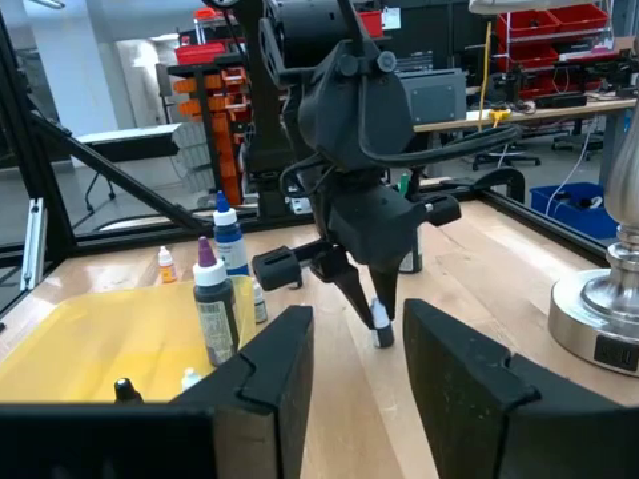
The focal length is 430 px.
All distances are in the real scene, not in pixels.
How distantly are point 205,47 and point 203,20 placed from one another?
1.09m

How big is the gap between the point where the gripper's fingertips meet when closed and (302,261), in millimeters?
241

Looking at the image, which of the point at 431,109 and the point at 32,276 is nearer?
the point at 32,276

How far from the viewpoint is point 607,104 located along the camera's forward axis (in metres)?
2.41

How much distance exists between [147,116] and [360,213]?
15.244 feet

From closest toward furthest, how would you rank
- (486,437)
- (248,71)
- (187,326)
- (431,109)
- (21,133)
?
(486,437) < (187,326) < (248,71) < (21,133) < (431,109)

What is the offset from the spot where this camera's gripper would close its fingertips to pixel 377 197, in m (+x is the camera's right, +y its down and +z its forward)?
(0.032, -0.050, 0.204)

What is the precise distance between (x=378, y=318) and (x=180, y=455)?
36.2 cm

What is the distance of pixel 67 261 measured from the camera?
705mm

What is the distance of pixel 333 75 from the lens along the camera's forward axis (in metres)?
0.25

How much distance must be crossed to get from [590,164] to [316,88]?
3996 millimetres

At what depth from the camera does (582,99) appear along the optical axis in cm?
254.7

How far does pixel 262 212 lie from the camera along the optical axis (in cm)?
74.4

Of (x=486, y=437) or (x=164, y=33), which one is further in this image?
(x=164, y=33)

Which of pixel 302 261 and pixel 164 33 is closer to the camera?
pixel 302 261

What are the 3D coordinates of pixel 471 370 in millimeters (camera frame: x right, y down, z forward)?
(25, 21, 70)

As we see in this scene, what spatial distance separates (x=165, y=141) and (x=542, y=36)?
329.7 cm

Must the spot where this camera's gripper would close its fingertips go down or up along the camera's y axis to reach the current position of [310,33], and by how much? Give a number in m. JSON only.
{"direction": "up", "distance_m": 0.168}

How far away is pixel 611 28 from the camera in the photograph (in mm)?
3712

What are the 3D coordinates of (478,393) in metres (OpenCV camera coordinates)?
(0.025, 0.024, 0.068)

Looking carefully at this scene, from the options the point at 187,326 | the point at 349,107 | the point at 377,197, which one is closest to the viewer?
the point at 349,107

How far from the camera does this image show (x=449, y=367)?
0.255ft

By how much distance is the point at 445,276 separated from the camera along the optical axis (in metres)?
0.51

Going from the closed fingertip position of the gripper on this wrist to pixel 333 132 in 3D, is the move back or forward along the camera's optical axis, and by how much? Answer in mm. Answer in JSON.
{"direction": "forward", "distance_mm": 149}

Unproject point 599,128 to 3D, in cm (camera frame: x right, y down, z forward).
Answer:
(249.1, -98.9, 378.2)

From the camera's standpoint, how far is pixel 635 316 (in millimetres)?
334

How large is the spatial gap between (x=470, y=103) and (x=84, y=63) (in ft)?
11.84
